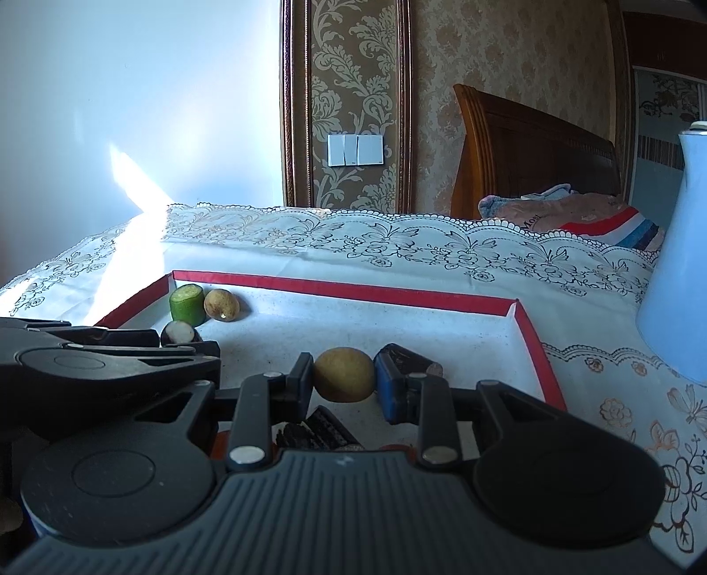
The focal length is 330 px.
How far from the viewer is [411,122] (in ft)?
3.014

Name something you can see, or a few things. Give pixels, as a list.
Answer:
- pale blue jug [681,274]

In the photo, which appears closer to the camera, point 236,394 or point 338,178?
point 236,394

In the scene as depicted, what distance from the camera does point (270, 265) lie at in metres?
0.376

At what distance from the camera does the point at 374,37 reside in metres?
0.761

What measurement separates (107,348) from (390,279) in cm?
28.2

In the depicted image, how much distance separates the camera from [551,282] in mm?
334

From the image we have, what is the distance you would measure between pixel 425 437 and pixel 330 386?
0.069 meters

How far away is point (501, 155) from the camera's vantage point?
103.9 cm

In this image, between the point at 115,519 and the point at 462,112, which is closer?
the point at 115,519

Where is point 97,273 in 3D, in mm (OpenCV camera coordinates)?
(-340, -9, 365)

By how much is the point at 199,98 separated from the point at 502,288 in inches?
31.76

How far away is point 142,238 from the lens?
0.493 m

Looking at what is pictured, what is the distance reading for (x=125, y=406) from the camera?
76 millimetres

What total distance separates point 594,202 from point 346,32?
4.216 ft

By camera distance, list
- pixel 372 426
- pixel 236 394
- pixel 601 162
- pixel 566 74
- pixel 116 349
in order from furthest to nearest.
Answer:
pixel 601 162, pixel 566 74, pixel 372 426, pixel 116 349, pixel 236 394

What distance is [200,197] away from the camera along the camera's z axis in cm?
80.6

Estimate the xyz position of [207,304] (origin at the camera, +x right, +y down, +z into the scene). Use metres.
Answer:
(-0.113, 0.020, 0.259)
